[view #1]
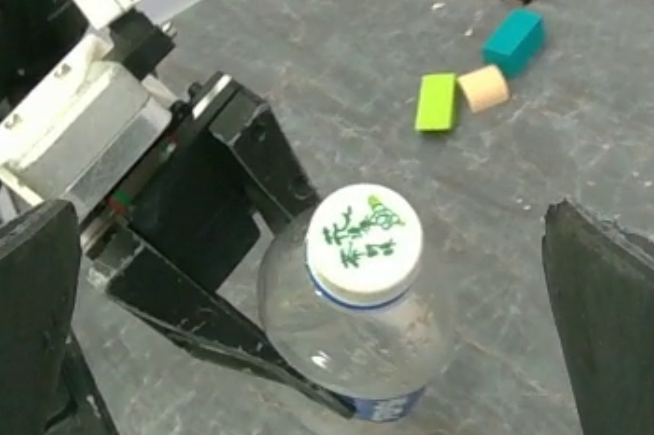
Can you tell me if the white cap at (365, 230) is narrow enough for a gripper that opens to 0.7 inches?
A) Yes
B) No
B

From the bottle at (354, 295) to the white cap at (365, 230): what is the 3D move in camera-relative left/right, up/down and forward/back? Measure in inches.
0.1 inches to the right, 0.6 inches up, 0.1 inches forward

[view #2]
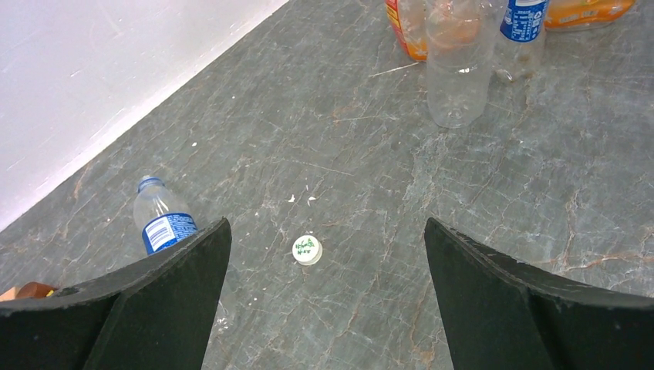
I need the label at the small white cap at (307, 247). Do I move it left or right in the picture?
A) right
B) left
A

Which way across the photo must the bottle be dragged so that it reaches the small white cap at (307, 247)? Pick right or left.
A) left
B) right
A

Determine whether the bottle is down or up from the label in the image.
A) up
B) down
A

